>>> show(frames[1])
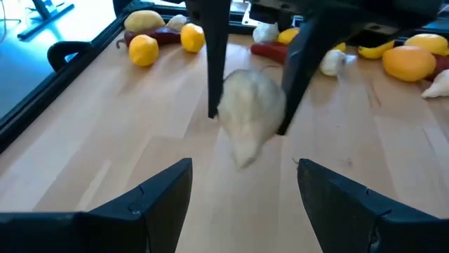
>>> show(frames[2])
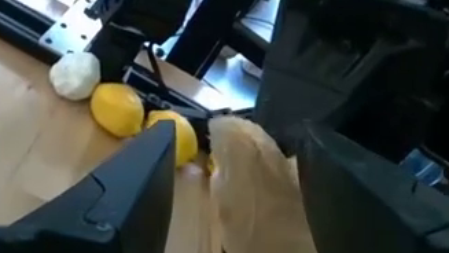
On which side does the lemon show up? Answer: left
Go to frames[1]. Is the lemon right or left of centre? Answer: left
